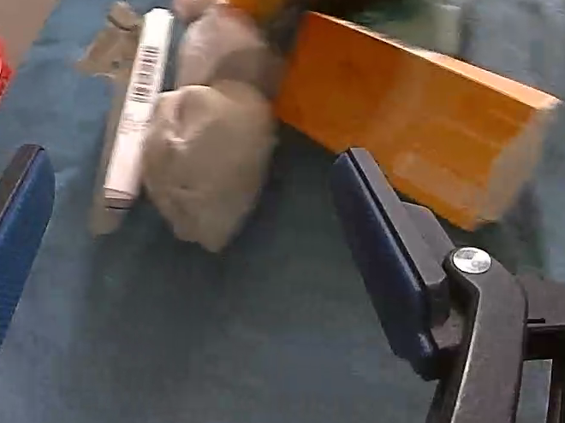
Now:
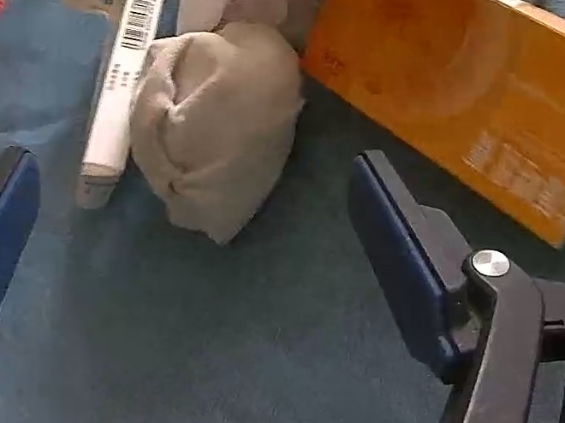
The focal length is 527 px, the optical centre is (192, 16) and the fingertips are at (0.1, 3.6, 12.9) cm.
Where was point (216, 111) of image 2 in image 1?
[211, 145]
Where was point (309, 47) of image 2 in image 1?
[279, 97]
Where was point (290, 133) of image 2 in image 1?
[267, 163]
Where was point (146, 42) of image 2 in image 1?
[151, 96]
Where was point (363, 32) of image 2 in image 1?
[319, 84]
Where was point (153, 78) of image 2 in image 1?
[160, 121]
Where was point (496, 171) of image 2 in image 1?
[419, 178]
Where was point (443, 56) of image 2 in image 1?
[378, 99]
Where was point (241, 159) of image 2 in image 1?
[231, 183]
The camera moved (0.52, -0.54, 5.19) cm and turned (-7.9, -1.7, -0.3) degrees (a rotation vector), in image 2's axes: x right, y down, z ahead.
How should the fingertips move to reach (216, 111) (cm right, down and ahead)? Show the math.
Match in image 1: (211, 145)
Lens distortion: small
Corrected for the turn = (211, 145) rotated by (7.9, 1.7, 0.3) degrees = (226, 70)
Shift in y = 70 − 111 = -41 px
Pixels from centre = 70 − 16 = 54 px
Depth = (focal length × move down − pixels from centre × move ahead) ÷ shift = (527 × (-0.54) − 54 × 5.19) ÷ (-41) = (-284.58 − 280.26) ÷ (-41) = -564.84 ÷ (-41) = 13.8 cm
Right of the camera = (x − centre x) × depth ÷ focal length = (216 − 192) × 13.8 ÷ 527 = 0.6 cm
Down from the camera = (y − centre y) × depth ÷ focal length = (111 − 16) × 13.8 ÷ 527 = 2.5 cm
From the fingertips = (right, down, depth) − fingertips = (0.6, 2.5, 13.8) − (0.1, 3.6, 12.9) = (0.5, -1.1, 0.9) cm
Between the fingers? maybe
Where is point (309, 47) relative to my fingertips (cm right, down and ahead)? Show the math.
Match in image 1: (279, 97)
Lens distortion: too large to triangulate
Estimated depth ≈ 16.4 cm
Right of the camera = (x − centre x) × depth ÷ focal length = (309 − 192) × 16.4 ÷ 527 = 3.6 cm
Down from the camera = (y − centre y) × depth ÷ focal length = (47 − 16) × 16.4 ÷ 527 = 1.0 cm
From the fingertips = (right, down, depth) − fingertips = (3.6, 1.0, 16.4) − (0.1, 3.6, 12.9) = (3.5, -2.6, 3.5) cm
Between the fingers? no
